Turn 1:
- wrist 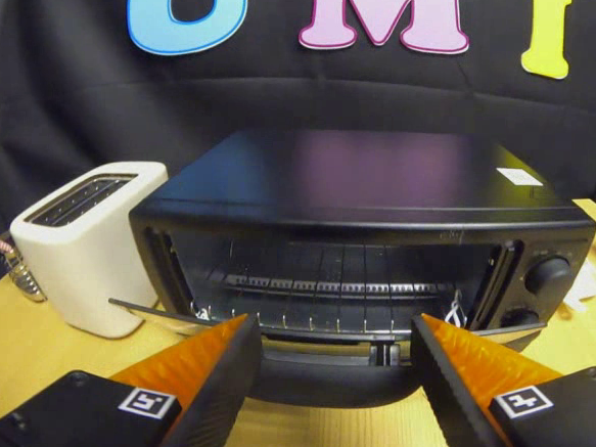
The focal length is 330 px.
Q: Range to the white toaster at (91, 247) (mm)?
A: 269 mm
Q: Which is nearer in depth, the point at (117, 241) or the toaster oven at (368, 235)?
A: the toaster oven at (368, 235)
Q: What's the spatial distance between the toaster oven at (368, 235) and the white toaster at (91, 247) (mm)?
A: 247 mm
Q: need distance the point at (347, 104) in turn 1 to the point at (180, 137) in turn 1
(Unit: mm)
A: 365 mm
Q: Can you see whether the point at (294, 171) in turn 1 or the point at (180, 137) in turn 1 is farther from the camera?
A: the point at (180, 137) in turn 1
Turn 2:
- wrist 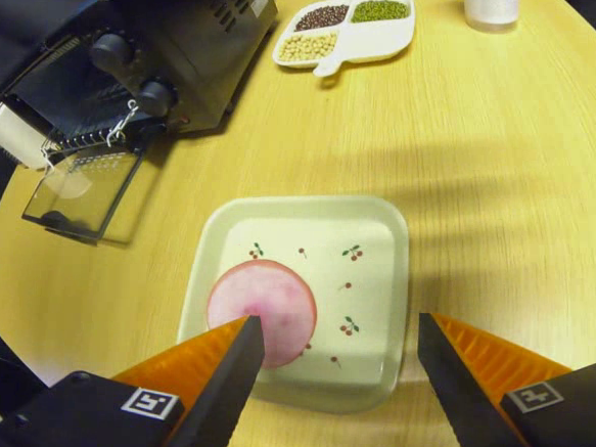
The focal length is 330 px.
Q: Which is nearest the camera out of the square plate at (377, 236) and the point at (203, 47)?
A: the square plate at (377, 236)
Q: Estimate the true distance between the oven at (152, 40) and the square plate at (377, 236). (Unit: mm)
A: 244 mm
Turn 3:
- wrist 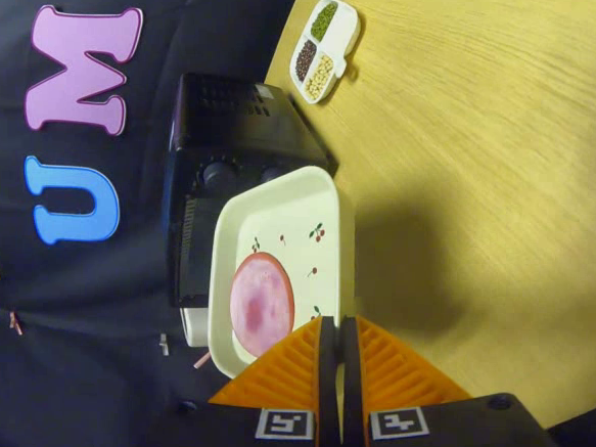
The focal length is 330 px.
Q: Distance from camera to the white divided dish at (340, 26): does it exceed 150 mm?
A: yes
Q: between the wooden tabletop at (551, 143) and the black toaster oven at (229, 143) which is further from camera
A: the black toaster oven
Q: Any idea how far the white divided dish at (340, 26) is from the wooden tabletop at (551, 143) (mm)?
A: 329 mm
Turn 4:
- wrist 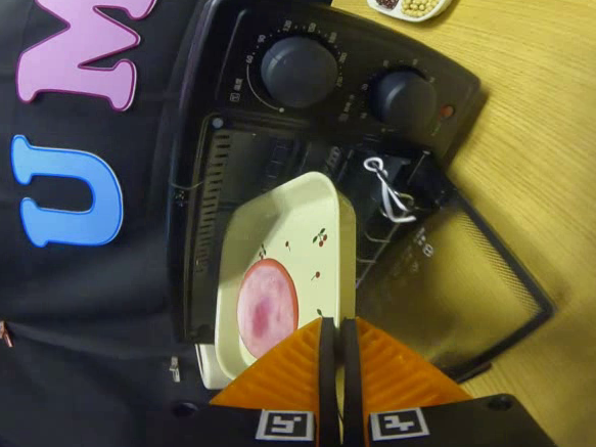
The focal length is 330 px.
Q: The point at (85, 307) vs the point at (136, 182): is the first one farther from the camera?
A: yes
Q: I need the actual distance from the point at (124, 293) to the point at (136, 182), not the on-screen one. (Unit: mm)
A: 428 mm
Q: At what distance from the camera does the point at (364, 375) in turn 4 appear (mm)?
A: 99 mm
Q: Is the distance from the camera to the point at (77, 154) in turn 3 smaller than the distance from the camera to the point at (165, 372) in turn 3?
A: yes
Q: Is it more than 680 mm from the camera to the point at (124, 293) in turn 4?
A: yes
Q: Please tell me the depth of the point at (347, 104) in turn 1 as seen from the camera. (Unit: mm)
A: 631 mm
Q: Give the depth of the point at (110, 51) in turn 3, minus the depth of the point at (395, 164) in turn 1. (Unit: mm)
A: 340 mm
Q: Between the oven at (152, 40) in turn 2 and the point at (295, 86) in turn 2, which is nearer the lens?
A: the oven at (152, 40) in turn 2
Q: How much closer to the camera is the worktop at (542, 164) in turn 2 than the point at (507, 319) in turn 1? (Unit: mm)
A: 36 mm
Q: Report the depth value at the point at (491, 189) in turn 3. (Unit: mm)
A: 213 mm
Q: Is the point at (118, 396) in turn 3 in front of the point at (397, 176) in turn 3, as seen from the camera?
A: no
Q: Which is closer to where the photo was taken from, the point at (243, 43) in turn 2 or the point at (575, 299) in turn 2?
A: the point at (575, 299) in turn 2
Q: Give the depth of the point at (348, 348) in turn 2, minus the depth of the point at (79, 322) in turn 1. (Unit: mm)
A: -120 mm
